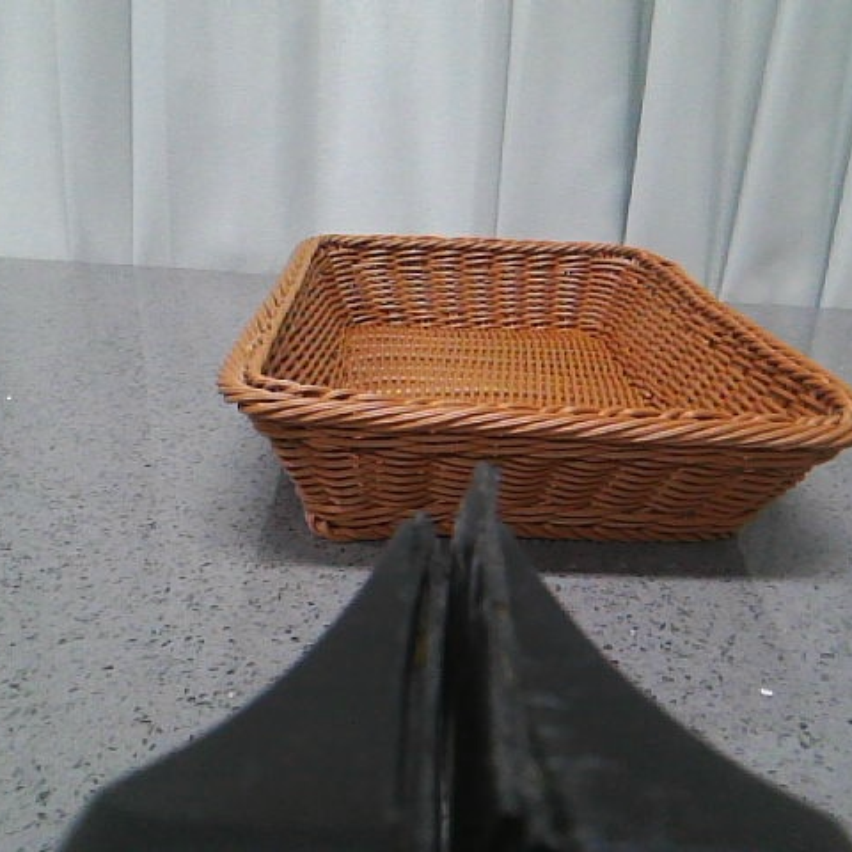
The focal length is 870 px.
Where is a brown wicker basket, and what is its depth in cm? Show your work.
Pixel: (551, 467)
Opposite edges: (219, 388), (851, 388)
Span in pixels = 851 - 219 = 632 px
Physical span ≈ 24.0 cm
Depth = focal length * physical span / span in pixels = 870 * 24.0 / 632 = 33.0 cm
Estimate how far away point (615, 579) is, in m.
0.323
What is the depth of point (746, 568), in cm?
33.7
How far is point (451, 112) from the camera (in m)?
0.736
